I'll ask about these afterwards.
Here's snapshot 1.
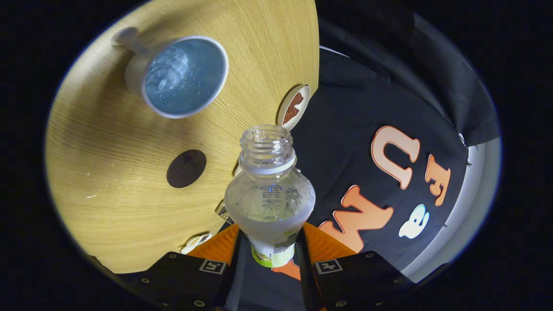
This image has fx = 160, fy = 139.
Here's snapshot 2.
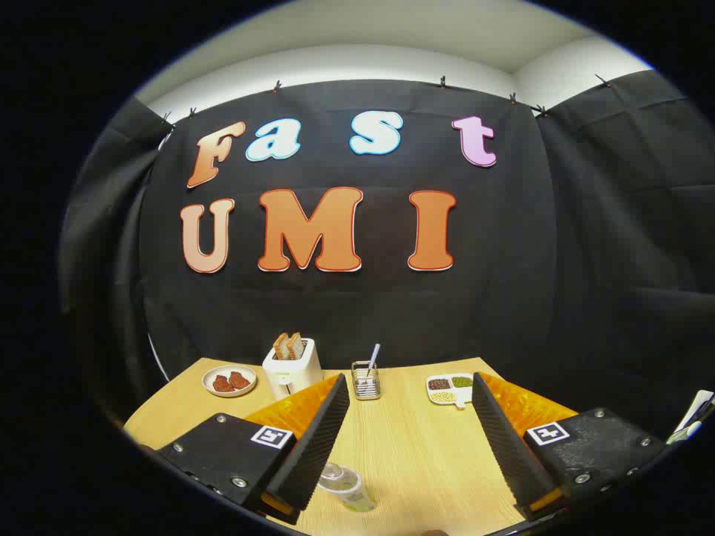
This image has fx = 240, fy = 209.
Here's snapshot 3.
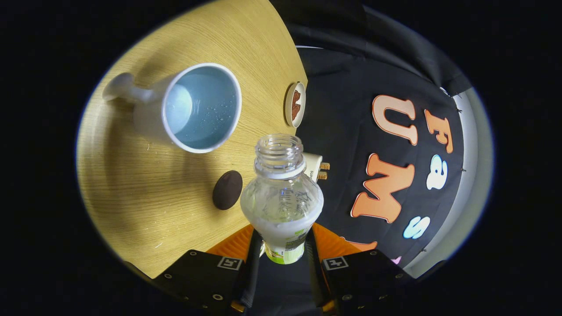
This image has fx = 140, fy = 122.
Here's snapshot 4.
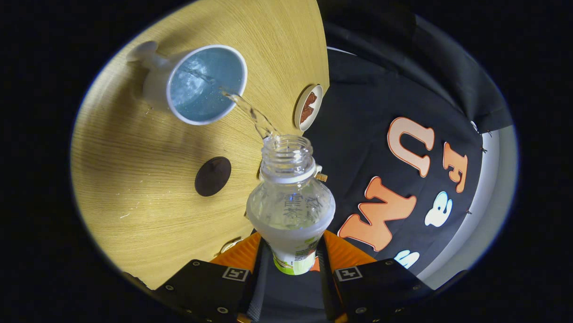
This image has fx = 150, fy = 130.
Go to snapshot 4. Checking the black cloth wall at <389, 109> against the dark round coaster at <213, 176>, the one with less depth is the dark round coaster.
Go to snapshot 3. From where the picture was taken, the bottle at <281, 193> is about 8.8 cm away.
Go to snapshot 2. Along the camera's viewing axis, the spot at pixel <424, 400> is 54.6 cm out.
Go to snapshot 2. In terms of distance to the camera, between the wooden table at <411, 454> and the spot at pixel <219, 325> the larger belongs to the spot at pixel <219, 325>.
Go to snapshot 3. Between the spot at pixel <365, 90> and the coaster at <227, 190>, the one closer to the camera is the coaster at <227, 190>.
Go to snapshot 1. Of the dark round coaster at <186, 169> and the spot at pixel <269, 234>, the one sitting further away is the dark round coaster at <186, 169>.
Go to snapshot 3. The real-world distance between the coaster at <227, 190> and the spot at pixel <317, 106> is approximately 67.1 cm.
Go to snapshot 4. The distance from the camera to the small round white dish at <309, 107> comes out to 57.0 cm.
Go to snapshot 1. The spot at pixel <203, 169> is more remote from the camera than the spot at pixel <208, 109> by 9.5 cm.
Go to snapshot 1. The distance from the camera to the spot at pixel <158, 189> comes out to 24.8 cm.
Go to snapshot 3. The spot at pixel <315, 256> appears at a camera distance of 7.8 cm.
